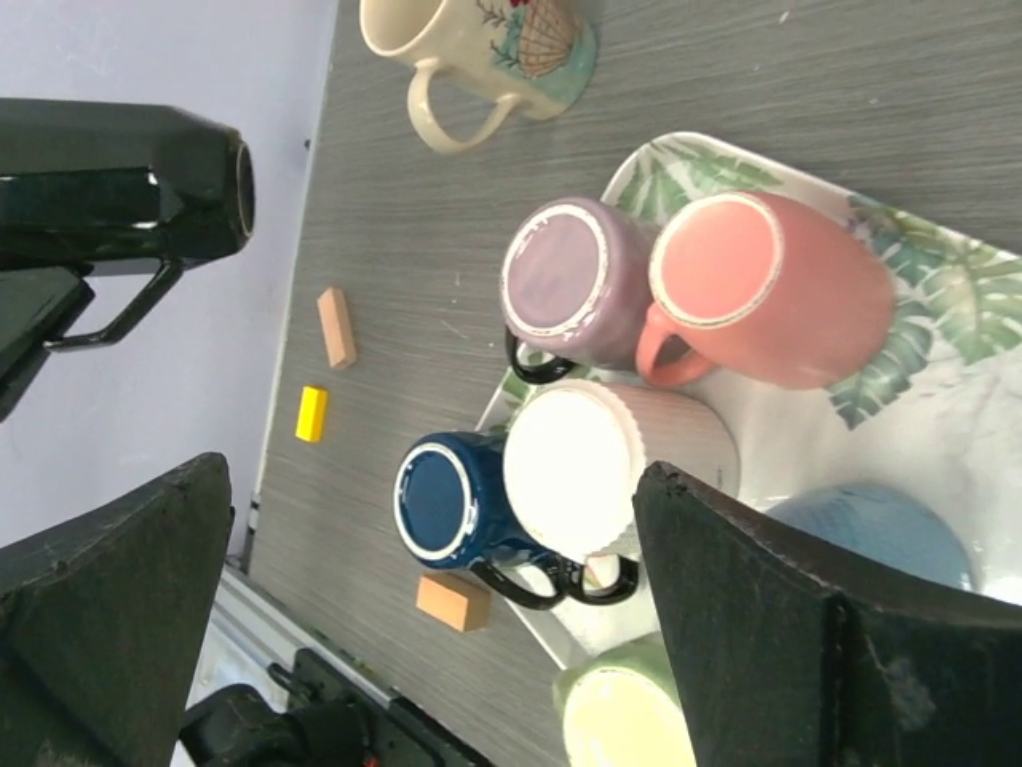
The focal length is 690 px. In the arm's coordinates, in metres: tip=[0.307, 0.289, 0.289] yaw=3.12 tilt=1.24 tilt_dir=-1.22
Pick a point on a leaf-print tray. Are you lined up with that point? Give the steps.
Leaf-print tray: at (978, 419)
Spot straight below the gripper: (841, 505)
Error right in the picture: about 0.059 m
Error up in the picture: about 0.034 m
Picture right, in the arm's axes = (cos(yaw), sin(yaw)) = (cos(3.12), sin(3.12)) = (-1.000, 0.022)
Picture up, in the arm's axes = (-sin(yaw), cos(yaw)) = (-0.022, -1.000)
Move = error right * picture right + error up * picture up = 0.059 * (-1.000, 0.022) + 0.034 * (-0.022, -1.000) = (-0.060, -0.033) m
New position = tip + move = (0.307, 0.289) + (-0.060, -0.033) = (0.247, 0.256) m
Distance to move = sqrt((-0.060)^2 + (-0.033)^2) = 0.068 m
Lined up (within 0.02 m)? 0.068 >= 0.02, so no
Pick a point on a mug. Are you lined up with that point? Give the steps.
Mug: at (770, 288)
Spot straight below the gripper: (841, 505)
Error right in the picture: about 0.016 m (as if seen from straight overhead; perspective puts the point's pixel left of the landing spot)
Error up in the picture: about 0.078 m
Picture right, in the arm's axes = (cos(yaw), sin(yaw)) = (cos(3.12), sin(3.12)) = (-1.000, 0.022)
Picture up, in the arm's axes = (-sin(yaw), cos(yaw)) = (-0.022, -1.000)
Move = error right * picture right + error up * picture up = 0.016 * (-1.000, 0.022) + 0.078 * (-0.022, -1.000) = (-0.018, -0.078) m
New position = tip + move = (0.307, 0.289) + (-0.018, -0.078) = (0.289, 0.211) m
Distance to move = sqrt((-0.018)^2 + (-0.078)^2) = 0.080 m
Lined up (within 0.02 m)? 0.080 >= 0.02, so no
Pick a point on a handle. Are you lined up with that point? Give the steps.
Handle: at (446, 144)
Spot straight below the gripper: (841, 505)
Error right in the picture: about -0.163 m
Error up in the picture: about 0.219 m
Picture right, in the arm's axes = (cos(yaw), sin(yaw)) = (cos(3.12), sin(3.12)) = (-1.000, 0.022)
Picture up, in the arm's axes = (-sin(yaw), cos(yaw)) = (-0.022, -1.000)
Move = error right * picture right + error up * picture up = -0.163 * (-1.000, 0.022) + 0.219 * (-0.022, -1.000) = (0.158, -0.223) m
New position = tip + move = (0.307, 0.289) + (0.158, -0.223) = (0.465, 0.066) m
Distance to move = sqrt(0.158^2 + (-0.223)^2) = 0.273 m
Lined up (within 0.02 m)? 0.273 >= 0.02, so no
